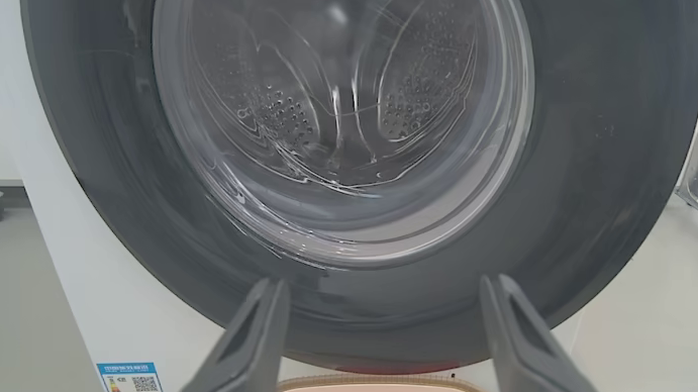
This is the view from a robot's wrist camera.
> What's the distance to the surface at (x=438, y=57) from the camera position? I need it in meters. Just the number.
0.434
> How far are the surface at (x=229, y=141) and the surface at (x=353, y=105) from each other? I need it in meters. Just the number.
0.118
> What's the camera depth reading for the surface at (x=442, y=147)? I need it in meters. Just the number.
0.464
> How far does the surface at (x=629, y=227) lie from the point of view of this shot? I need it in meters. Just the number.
0.304
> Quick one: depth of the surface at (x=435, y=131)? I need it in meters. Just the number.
0.464
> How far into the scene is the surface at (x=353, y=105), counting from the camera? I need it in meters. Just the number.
0.472
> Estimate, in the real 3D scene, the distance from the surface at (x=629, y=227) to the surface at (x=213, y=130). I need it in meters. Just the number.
0.339
